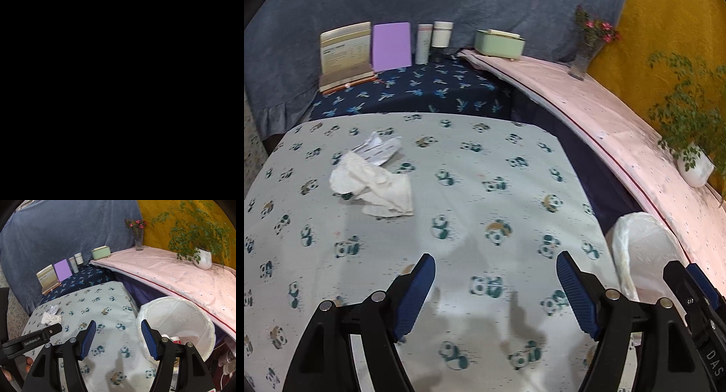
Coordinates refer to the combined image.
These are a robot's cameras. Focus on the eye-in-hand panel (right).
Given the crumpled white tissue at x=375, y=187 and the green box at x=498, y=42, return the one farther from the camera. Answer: the green box
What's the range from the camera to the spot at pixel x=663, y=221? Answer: around 30.4cm
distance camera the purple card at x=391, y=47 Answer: around 58.8cm
